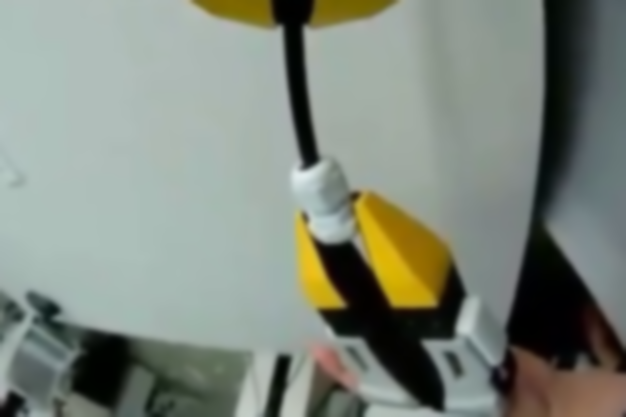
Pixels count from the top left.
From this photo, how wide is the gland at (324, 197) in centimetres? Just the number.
1.9
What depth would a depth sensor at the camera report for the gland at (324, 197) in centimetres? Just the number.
13.9
